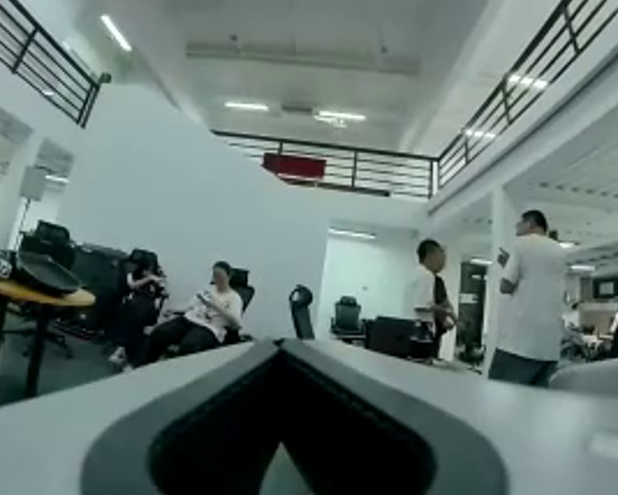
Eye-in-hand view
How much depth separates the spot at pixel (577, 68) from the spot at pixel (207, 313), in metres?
1.16 m
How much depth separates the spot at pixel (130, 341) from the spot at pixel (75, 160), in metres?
1.46 m
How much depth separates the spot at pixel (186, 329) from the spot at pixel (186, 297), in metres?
1.15 m
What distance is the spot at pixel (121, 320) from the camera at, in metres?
3.06 m
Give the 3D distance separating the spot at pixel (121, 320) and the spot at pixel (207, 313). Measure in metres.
0.84 m
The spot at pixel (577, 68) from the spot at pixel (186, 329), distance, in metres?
3.64 m
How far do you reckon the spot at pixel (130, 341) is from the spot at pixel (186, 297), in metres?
1.18 m
